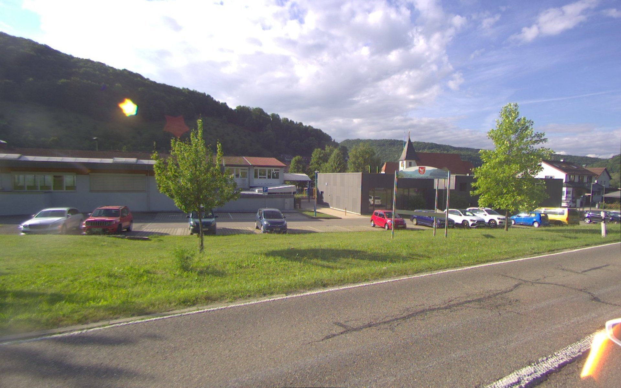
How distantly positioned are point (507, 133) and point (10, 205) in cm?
3972

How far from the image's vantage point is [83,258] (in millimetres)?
9187

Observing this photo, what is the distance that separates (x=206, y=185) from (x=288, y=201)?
28305 millimetres

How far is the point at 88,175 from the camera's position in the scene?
102 feet

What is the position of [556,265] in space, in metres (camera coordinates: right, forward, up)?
(5.40, 7.05, -1.46)

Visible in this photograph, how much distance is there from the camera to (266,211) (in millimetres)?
36603

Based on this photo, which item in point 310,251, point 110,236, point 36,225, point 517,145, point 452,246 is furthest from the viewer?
point 517,145

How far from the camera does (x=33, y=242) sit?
12.2 meters

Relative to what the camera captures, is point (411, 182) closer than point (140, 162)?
No

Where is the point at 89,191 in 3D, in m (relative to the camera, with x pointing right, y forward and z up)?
(-21.96, 31.36, 0.48)

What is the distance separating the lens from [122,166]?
31318 millimetres

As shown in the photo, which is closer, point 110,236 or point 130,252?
point 130,252

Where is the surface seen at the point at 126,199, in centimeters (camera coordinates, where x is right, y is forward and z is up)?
(-1902, 3246, -30)

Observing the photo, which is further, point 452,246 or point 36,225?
point 36,225

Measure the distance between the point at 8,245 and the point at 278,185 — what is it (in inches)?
1512

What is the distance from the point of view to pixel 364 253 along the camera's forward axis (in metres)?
9.71

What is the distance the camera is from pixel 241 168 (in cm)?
5364

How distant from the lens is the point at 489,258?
26.0 ft

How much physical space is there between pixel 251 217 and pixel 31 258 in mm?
21702

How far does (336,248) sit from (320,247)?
1.93 feet

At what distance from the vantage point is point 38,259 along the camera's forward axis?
8.84 m

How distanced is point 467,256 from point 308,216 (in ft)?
83.3

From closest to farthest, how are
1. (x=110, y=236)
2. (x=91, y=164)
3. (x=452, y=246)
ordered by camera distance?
(x=452, y=246)
(x=110, y=236)
(x=91, y=164)
